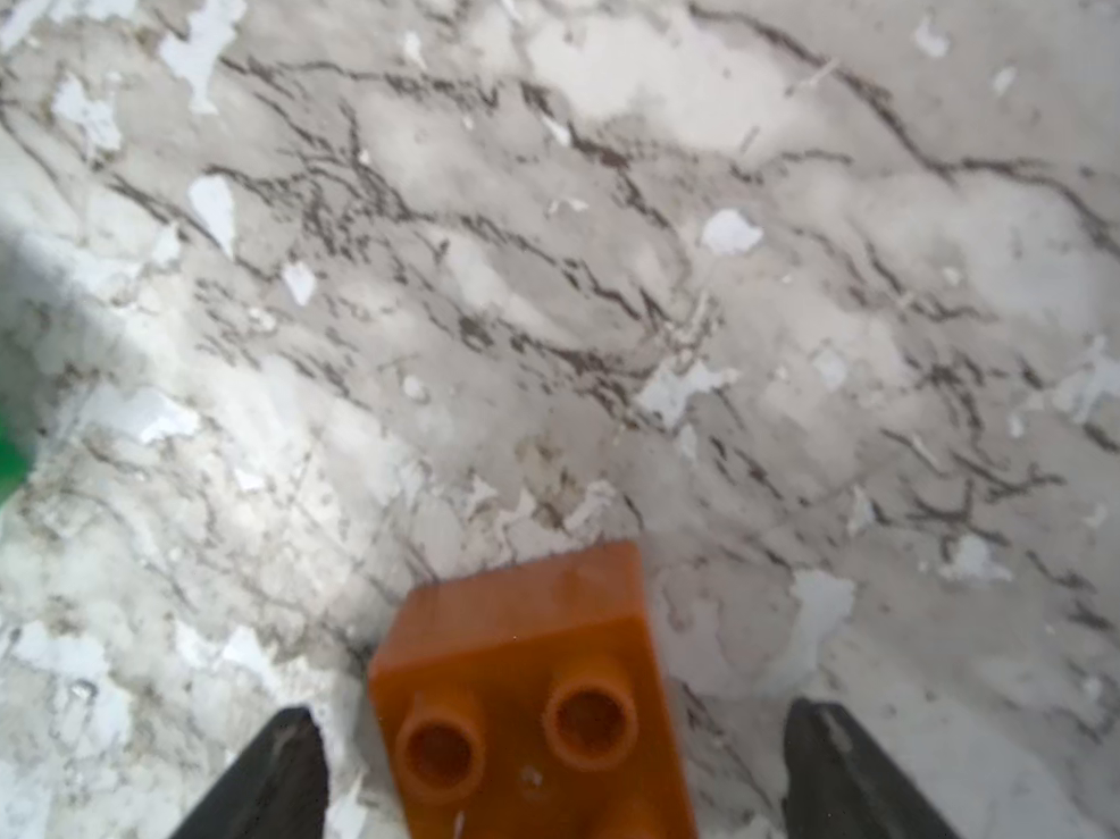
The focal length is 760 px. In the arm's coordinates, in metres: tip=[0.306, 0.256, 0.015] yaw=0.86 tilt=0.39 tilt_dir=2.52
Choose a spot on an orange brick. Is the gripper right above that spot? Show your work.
Orange brick: pixel (533, 741)
Going straight down, the gripper lands at: (543, 757)
Error right in the image ≈ -0.001 m
Error up in the image ≈ 0.009 m
Image right, in the arm's axes = (cos(yaw), sin(yaw)) = (cos(0.86), sin(0.86)) = (0.652, 0.758)
Image up, in the arm's axes = (-sin(yaw), cos(yaw)) = (-0.758, 0.652)
Move = error right * image right + error up * image up = -0.001 * (0.652, 0.758) + 0.009 * (-0.758, 0.652) = (-0.007, 0.005) m
New position = tip + move = (0.306, 0.256) + (-0.007, 0.005) = (0.299, 0.261) m
Length of the move = sqrt((-0.007)^2 + 0.005^2) = 0.009 m
Lined up (within 0.02 m)? 0.009 < 0.02, so yes
